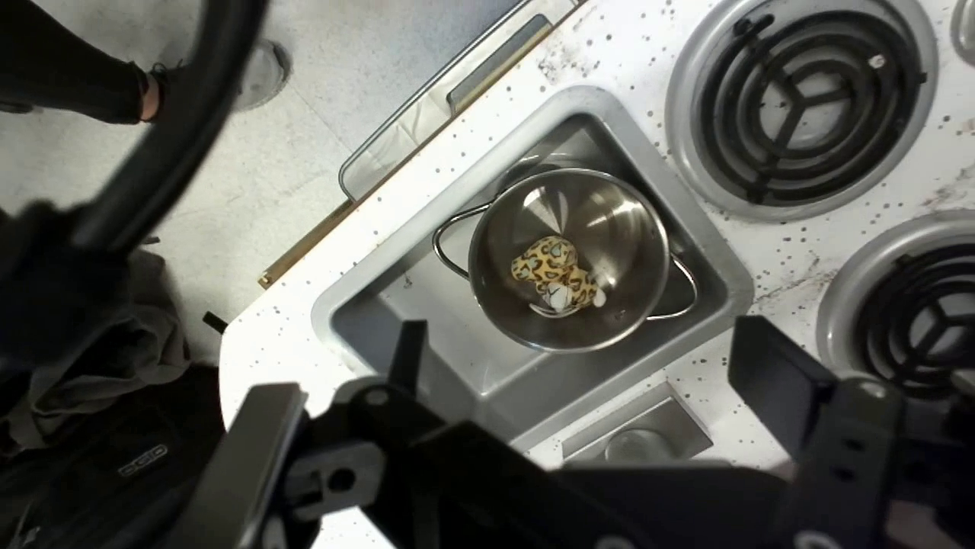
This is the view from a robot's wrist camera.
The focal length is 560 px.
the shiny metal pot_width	12.6 centimeters
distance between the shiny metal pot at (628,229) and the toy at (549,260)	5.4 centimeters
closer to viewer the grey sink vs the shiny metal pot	the shiny metal pot
